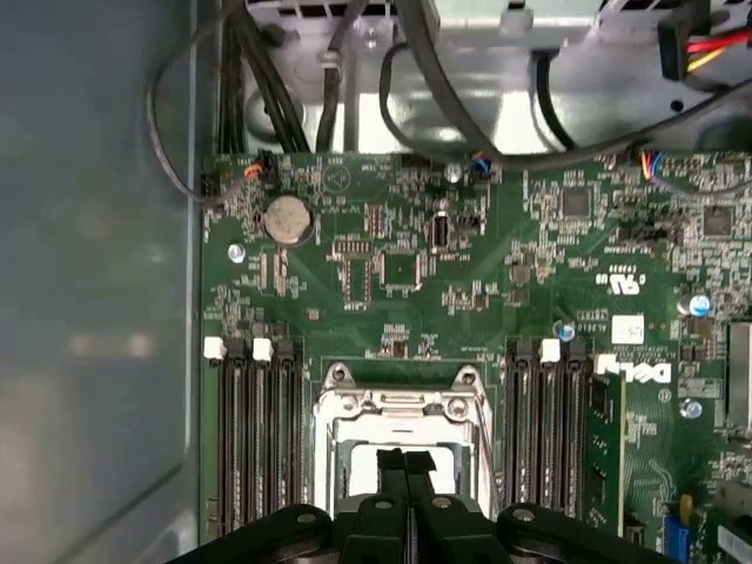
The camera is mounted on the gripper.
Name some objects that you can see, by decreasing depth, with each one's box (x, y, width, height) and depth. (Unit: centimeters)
- black cable: [316, 0, 53, 153]; 21.6 cm
- black cable: [378, 42, 88, 120]; 21.4 cm
- black cable: [231, 16, 66, 137]; 21.3 cm
- black cable: [239, 11, 71, 142]; 21.2 cm
- black cable: [533, 52, 44, 98]; 20.3 cm
- black memory slot: [263, 362, 19, 153]; 20.3 cm
- black memory slot: [239, 363, 16, 161]; 20.2 cm
- black memory slot: [217, 360, 17, 176]; 20.1 cm
- black memory slot: [246, 362, 24, 159]; 20.0 cm
- black memory slot: [277, 342, 26, 163]; 19.9 cm
- silver coin cell battery: [263, 195, 50, 52]; 19.8 cm
- green motherboard: [201, 153, 551, 409]; 19.6 cm
- black memory slot: [503, 360, 19, 146]; 19.5 cm
- black memory slot: [536, 363, 24, 146]; 19.4 cm
- black cable: [396, 0, 356, 172]; 18.8 cm
- black memory slot: [515, 341, 24, 162]; 18.3 cm
- black memory slot: [563, 342, 27, 176]; 18.2 cm
- black cable: [649, 176, 103, 24]; 17.7 cm
- black power connector: [657, 0, 55, 82]; 15.3 cm

